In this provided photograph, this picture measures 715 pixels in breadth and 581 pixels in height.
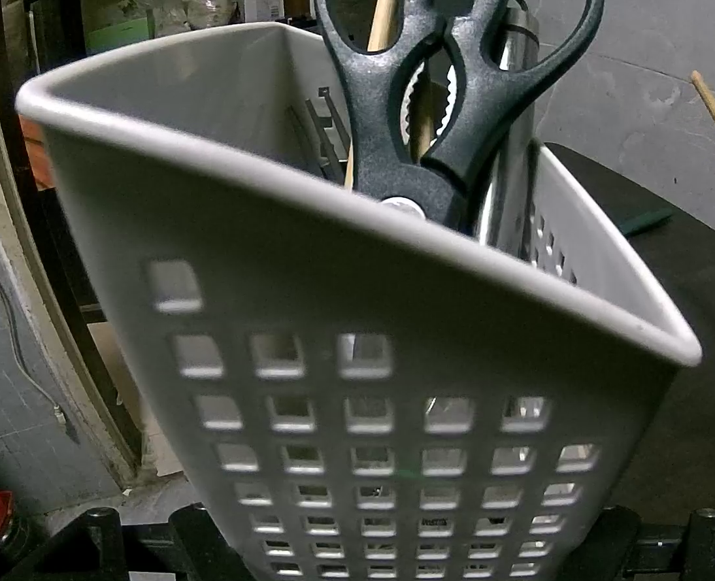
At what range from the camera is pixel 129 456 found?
105.1 centimetres

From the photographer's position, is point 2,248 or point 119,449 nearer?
point 2,248

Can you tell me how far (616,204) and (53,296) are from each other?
3.081 ft

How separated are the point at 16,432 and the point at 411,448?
3.687 ft

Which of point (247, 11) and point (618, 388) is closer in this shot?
point (618, 388)

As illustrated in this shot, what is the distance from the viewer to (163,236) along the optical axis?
0.046 meters

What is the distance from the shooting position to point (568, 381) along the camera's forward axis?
49mm

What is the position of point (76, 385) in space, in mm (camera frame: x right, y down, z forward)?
(-581, 172, 874)

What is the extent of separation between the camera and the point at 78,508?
0.999 m

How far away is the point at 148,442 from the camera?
3.854 feet

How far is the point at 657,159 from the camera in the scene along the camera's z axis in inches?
18.74

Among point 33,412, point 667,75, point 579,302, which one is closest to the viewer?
point 579,302

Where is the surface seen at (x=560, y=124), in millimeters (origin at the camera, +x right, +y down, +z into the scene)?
(281, -247, 635)

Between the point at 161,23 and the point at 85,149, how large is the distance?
209.3 cm

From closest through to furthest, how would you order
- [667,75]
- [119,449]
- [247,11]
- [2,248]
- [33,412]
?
[667,75] → [2,248] → [33,412] → [119,449] → [247,11]

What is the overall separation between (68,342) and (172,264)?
0.997 m

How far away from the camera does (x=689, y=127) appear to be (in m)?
0.419

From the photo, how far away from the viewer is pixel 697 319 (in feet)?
0.918

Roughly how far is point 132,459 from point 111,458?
0.271 feet

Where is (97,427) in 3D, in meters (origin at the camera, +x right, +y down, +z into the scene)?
(-0.577, 0.276, 0.939)

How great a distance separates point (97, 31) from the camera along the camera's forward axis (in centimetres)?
150.4

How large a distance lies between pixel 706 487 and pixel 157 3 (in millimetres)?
2153

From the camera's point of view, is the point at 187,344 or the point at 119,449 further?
the point at 119,449
